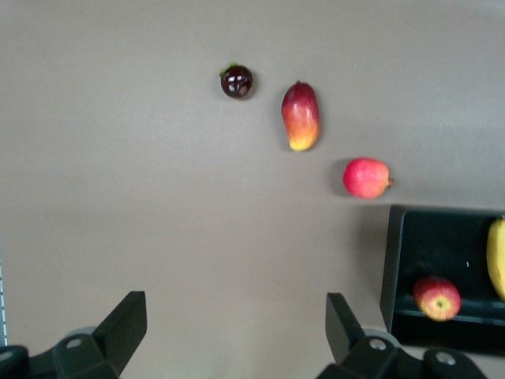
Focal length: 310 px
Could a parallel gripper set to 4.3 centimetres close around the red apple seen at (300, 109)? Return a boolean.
false
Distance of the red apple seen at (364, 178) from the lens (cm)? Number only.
52.7
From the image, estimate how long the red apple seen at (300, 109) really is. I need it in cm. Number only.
11.4
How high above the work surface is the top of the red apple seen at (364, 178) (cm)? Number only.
6.8
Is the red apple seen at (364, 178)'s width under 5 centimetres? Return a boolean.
false
